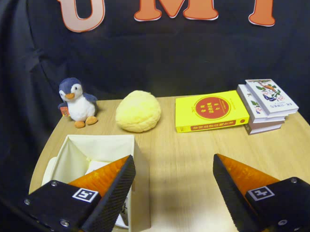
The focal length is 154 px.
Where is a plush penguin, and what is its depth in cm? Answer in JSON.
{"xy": [77, 103], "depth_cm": 53.4}
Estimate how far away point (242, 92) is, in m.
0.62
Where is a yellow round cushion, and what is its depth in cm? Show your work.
Pixel: (137, 111)
Opposite edges: (116, 108), (160, 115)
Size in pixels = √((160 − 116)² + (115 − 108)²) = 45 px
True size ≈ 15.5 cm
Distance from the camera = focal length × true size ÷ size in pixels = 154 × 15.5 ÷ 45 = 53.0 cm
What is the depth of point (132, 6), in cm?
52.9
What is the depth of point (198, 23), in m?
0.58
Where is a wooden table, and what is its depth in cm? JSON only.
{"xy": [187, 164], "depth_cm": 41.2}
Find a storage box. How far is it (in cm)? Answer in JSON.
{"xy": [97, 145], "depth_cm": 33.6}
